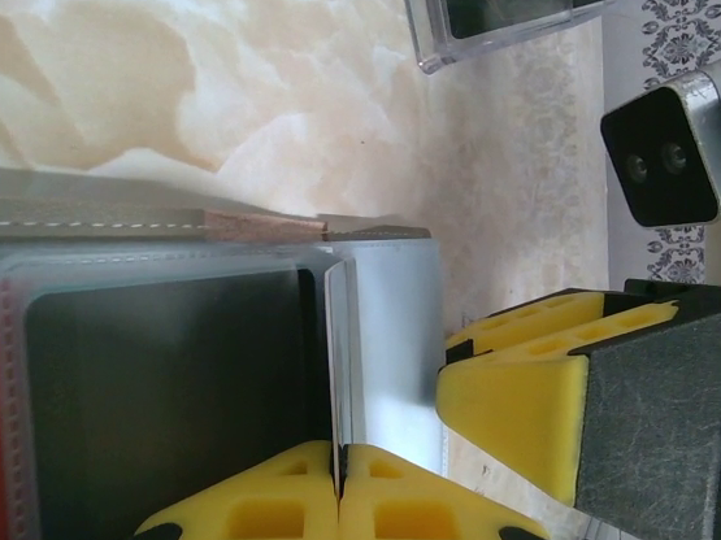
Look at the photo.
(1) From the camera, how far is the spot at <352, 309>? Answer in inches. Leave out the unit.
Solution: 4.8
(2) From the camera, how far is the spot at <222, 253>? Answer in inches. Leave out the unit.
Solution: 3.6
(3) From the camera, how far is the spot at <126, 391>? Answer in inches. Leave out the unit.
Solution: 2.9
(4) From the camera, how far is the spot at <239, 248>? Answer in inches. Leave out the unit.
Solution: 3.8
